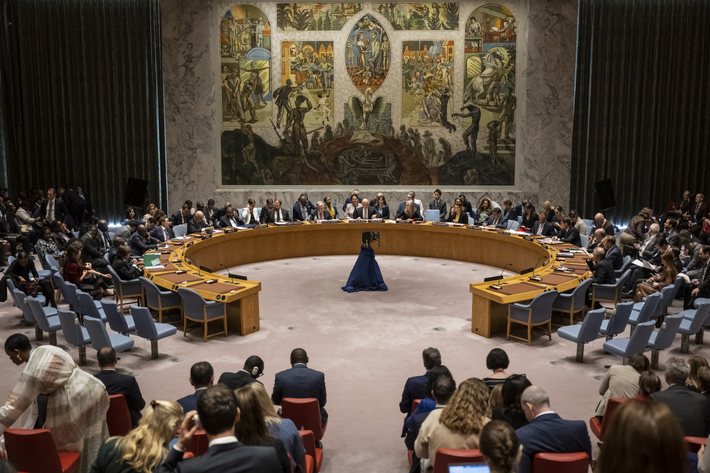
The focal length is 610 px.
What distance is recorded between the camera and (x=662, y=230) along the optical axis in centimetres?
1413

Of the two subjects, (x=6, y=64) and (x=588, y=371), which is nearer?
(x=588, y=371)

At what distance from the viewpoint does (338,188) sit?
1711cm

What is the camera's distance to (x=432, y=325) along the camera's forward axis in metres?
9.09

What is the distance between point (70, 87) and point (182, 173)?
404 centimetres

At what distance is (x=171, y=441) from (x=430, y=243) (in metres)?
11.2

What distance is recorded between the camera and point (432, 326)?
903 centimetres

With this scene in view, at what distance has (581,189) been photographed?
1730cm

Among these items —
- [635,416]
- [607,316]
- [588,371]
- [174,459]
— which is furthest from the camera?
[607,316]

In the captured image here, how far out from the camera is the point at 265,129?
1689 centimetres

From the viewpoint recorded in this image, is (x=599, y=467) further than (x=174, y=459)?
No

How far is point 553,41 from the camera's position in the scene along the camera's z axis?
1639 cm

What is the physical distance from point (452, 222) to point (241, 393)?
11.7 m

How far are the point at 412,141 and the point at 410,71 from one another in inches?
75.2

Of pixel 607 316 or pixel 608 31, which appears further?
pixel 608 31

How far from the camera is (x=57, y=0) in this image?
55.9 ft

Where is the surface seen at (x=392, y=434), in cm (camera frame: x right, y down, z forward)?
(36, 188, 576)

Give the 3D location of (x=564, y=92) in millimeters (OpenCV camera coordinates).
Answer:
(5777, -3964, 16750)

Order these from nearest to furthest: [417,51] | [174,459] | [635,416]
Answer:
[635,416], [174,459], [417,51]

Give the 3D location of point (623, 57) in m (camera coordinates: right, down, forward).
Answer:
(7.48, -4.98, 16.89)

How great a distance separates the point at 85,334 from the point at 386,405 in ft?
12.6

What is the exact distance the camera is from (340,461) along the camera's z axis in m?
5.27

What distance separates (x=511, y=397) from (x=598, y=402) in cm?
261
